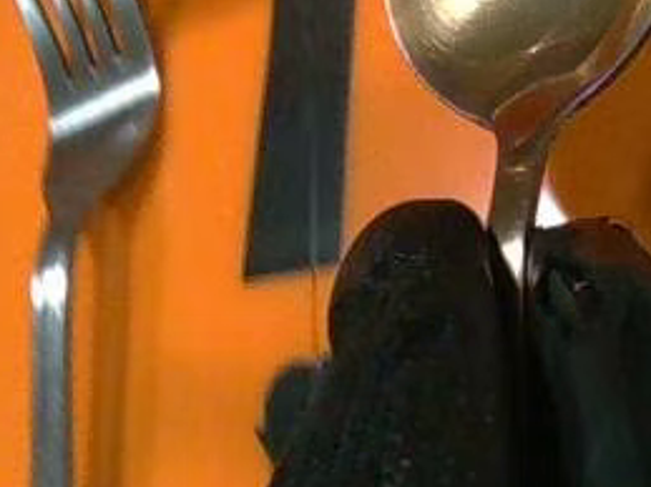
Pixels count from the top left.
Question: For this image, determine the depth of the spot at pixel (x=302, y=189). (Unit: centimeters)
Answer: 14.3 centimeters.

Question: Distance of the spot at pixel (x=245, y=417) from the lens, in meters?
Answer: 0.139 meters.

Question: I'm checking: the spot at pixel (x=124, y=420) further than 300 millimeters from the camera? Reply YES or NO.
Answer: NO.

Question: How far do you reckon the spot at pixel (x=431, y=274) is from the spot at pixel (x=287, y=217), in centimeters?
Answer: 6.2 centimeters.

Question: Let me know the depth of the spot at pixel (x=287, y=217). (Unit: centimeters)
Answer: 14.3 centimeters.

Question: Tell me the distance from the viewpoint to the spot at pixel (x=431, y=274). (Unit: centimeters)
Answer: 8.3 centimeters.

